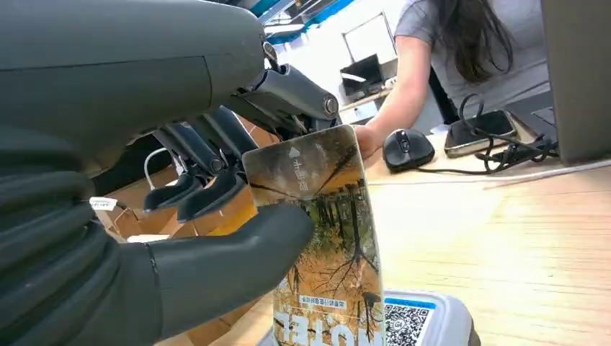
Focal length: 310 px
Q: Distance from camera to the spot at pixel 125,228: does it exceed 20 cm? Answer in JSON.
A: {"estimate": true}
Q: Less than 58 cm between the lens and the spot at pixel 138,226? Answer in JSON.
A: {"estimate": true}
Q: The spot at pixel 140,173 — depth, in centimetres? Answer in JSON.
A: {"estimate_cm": 74.2}
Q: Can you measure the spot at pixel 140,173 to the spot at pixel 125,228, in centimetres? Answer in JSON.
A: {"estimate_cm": 47.8}
